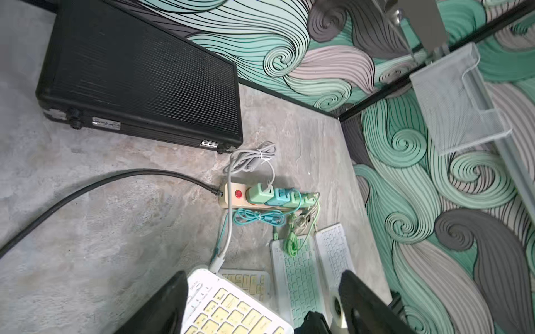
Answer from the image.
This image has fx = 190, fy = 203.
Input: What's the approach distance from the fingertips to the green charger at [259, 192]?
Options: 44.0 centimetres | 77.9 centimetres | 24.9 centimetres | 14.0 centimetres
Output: 24.9 centimetres
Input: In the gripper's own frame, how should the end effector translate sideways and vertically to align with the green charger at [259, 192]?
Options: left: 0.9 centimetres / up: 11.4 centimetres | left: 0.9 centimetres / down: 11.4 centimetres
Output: left: 0.9 centimetres / down: 11.4 centimetres
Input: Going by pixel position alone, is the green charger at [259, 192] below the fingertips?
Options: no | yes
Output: no
